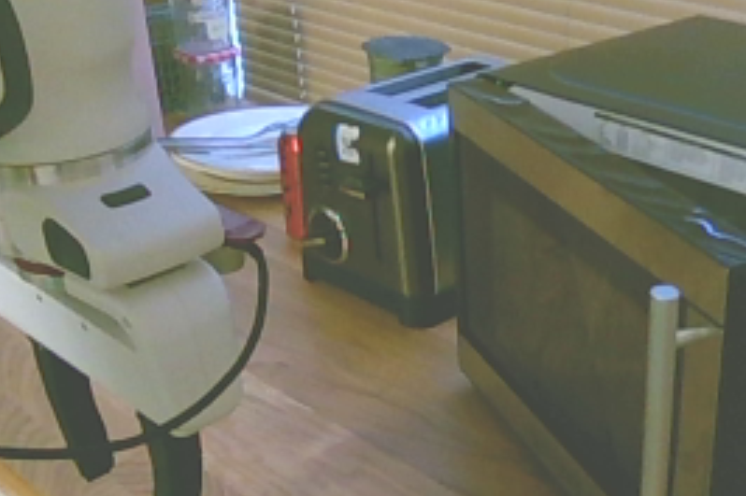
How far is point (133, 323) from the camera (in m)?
0.48
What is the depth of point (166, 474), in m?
0.57
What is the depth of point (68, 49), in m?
0.46
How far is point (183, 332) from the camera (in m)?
0.49
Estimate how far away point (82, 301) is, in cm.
53.4
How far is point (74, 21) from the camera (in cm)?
46.2
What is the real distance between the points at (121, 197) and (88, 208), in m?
0.02
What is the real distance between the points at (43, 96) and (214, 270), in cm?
10.1
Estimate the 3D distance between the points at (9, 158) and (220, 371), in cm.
13.0
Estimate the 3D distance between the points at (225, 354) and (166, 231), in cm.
6.4
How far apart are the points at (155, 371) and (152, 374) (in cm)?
0.4
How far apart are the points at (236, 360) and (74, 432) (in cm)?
16.8
